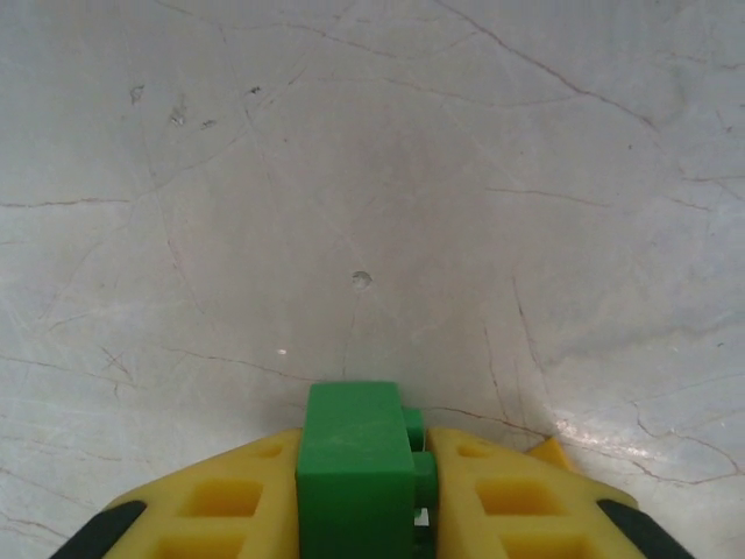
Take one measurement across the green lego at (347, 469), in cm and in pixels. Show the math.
True size ≈ 2.3 cm
Edges: (297, 469), (435, 469)
Size in the image = 435 - 297 = 138 px
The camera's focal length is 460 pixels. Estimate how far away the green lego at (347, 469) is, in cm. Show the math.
Distance from the camera = focal length · true size / size in the image = 460 · 2.3 / 138 = 7.7 cm
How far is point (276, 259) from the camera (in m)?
0.098
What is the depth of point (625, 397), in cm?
9.6
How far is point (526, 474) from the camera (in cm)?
7.0
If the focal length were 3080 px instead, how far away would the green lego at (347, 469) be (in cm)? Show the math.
Distance from the camera = focal length · true size / size in the image = 3080 · 2.3 / 138 = 51.3 cm
